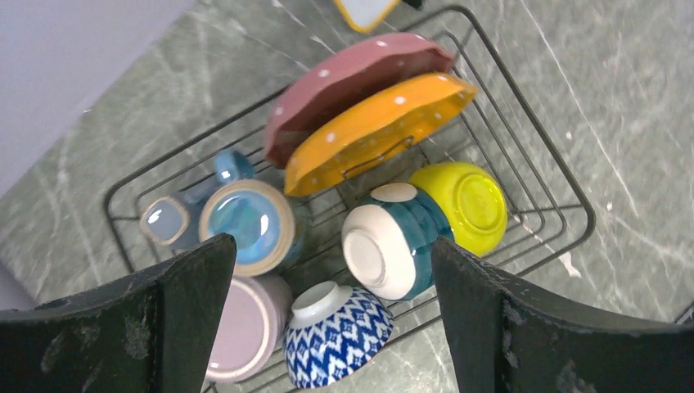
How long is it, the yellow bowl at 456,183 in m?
0.094 metres
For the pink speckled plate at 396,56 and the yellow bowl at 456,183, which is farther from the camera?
the yellow bowl
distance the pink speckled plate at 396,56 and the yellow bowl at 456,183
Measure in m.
0.134 metres
